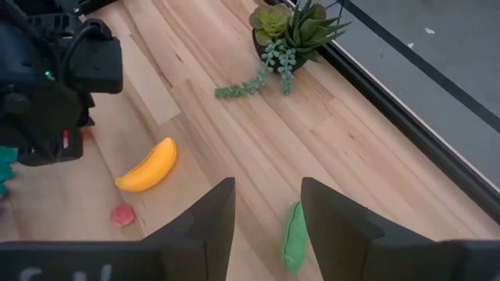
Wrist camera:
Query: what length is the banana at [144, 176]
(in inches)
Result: 3.4 inches
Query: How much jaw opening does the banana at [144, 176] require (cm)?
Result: 3.4 centimetres
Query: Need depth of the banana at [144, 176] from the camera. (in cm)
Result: 33.3 centimetres
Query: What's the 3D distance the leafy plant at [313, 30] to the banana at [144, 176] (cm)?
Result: 29.4 centimetres
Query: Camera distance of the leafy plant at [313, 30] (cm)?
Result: 33.2 centimetres
